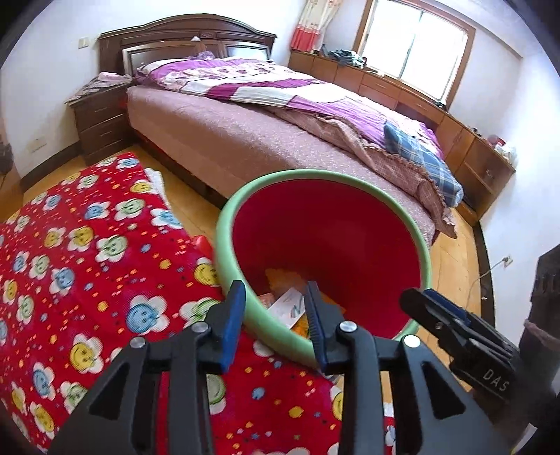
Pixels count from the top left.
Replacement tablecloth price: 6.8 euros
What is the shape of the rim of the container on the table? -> Round, approximately circular
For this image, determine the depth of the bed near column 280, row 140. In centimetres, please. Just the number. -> 64.1
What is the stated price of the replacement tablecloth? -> The stated price of the replacement tablecloth is 6.8 euros.
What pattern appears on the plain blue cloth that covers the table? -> The tablecloth is not plain blue; it is red with a pattern of flowers and dots.
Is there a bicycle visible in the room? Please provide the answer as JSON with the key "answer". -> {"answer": "no"}
